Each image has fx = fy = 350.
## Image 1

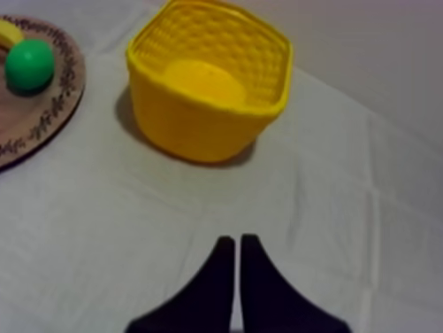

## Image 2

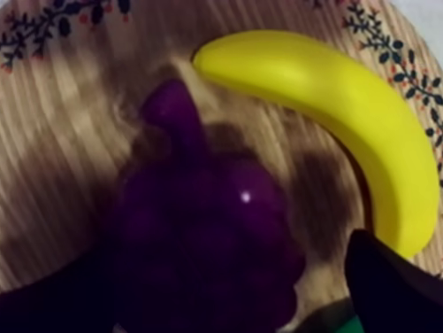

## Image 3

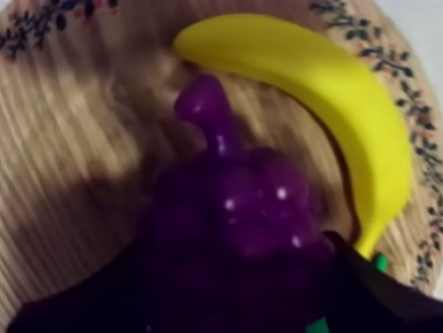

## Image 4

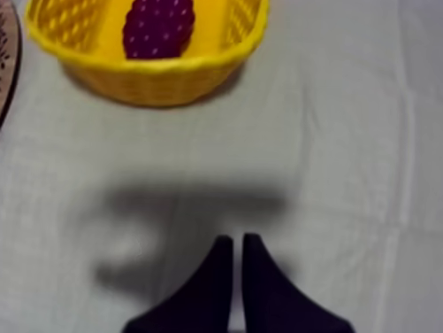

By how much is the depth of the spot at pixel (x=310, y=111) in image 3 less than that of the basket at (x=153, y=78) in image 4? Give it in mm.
51 mm
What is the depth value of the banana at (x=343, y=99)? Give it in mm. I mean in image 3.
136 mm
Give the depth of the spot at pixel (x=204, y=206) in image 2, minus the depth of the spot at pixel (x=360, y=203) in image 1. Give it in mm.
-356 mm
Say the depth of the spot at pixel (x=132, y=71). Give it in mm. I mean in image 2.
126 mm
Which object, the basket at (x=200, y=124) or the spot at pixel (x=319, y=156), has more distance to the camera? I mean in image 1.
the spot at pixel (x=319, y=156)
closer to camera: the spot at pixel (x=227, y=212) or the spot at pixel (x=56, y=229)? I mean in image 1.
the spot at pixel (x=56, y=229)
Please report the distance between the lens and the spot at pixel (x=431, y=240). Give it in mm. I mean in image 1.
458 mm
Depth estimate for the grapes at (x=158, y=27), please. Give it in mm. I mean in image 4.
290 mm
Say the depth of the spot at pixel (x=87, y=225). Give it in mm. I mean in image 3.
146 mm
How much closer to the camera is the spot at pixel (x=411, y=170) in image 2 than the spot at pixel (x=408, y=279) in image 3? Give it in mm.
66 mm
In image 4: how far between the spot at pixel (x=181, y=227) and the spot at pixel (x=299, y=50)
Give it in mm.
217 mm
